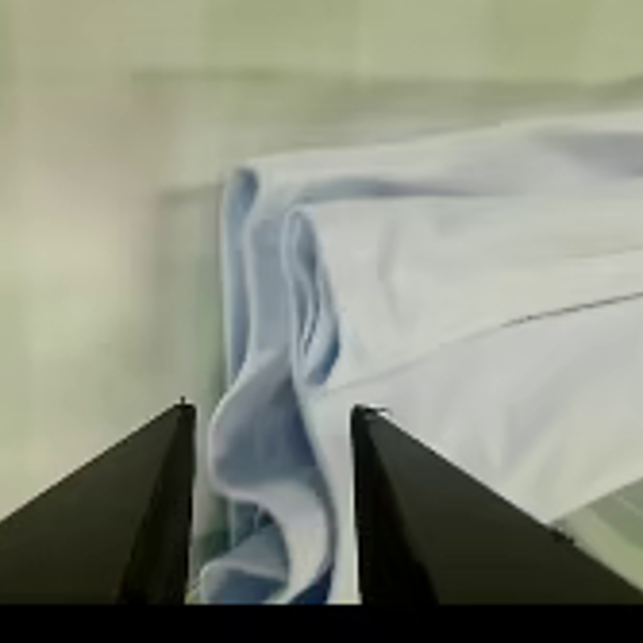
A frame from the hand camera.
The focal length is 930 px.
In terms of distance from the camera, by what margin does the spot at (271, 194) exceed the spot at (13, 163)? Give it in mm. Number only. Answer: 31
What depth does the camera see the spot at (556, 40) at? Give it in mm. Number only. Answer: 253
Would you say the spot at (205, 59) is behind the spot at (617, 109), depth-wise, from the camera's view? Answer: No
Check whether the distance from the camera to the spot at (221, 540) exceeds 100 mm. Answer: Yes
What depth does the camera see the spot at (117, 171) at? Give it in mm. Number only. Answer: 191
